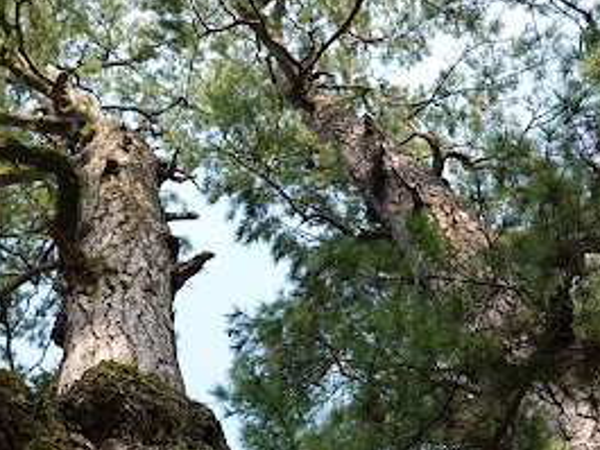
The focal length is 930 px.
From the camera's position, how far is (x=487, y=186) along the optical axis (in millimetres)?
6313

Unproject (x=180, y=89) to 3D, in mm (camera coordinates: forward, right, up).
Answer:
(8793, -1111, 1242)

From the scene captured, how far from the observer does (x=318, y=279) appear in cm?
550

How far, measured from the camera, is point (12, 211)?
266 inches

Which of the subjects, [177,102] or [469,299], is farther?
[177,102]

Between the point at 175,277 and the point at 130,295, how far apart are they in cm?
55

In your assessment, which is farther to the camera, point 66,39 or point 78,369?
point 66,39

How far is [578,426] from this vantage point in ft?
10.7

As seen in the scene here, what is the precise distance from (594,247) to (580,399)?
2.31 feet

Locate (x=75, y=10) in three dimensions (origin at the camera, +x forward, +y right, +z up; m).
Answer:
(8.29, -1.94, 1.84)

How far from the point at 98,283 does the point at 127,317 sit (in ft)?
0.94

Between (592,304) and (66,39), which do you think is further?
(66,39)

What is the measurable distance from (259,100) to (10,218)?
2.03m

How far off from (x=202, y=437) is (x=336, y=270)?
152 centimetres

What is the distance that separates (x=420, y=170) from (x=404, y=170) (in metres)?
0.11

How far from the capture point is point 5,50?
6.43 meters

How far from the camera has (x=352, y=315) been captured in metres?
3.94

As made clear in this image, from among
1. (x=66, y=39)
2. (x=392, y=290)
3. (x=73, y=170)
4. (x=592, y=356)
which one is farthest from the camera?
(x=66, y=39)

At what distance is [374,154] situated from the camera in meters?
5.55

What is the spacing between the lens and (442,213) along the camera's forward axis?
15.5ft

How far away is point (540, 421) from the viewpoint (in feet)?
10.3

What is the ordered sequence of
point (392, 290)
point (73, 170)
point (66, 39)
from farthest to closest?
point (66, 39) → point (73, 170) → point (392, 290)

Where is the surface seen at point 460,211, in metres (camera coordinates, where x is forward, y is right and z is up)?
(4.82, 0.84, 0.07)
